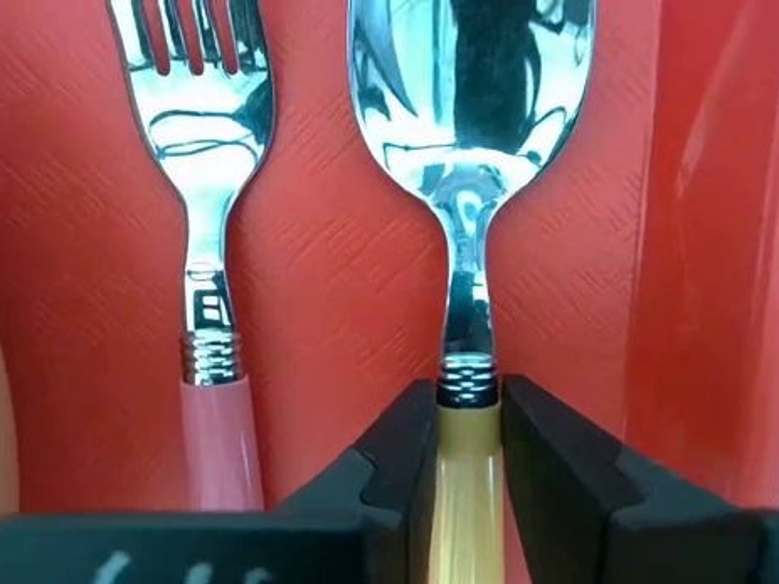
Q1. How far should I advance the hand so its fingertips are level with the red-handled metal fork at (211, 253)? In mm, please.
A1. Close to 8 millimeters.

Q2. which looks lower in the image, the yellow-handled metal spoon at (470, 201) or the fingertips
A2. The fingertips are lower in the image.

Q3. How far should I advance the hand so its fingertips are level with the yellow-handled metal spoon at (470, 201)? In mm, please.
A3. Close to 6 millimeters.

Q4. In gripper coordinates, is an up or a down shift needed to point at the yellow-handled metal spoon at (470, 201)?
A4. You'd move up.

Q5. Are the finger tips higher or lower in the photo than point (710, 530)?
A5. In the photo, the finger tips appear higher than point (710, 530).

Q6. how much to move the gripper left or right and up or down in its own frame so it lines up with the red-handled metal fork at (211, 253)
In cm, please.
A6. It's 5 centimeters to the left and 3 centimeters up.

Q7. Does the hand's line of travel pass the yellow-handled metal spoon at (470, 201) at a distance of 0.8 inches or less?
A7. nope

